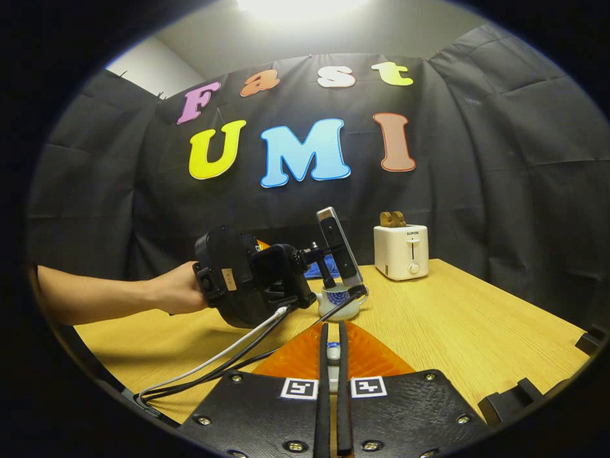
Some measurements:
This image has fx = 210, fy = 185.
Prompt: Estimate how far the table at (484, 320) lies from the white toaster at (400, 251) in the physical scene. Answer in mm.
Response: 313 mm.

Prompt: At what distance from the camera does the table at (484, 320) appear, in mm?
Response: 201 mm.

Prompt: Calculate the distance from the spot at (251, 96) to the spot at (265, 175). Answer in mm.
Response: 553 mm.

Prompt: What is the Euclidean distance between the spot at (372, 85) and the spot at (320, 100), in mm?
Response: 285 mm.

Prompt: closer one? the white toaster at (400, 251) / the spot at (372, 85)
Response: The white toaster at (400, 251).

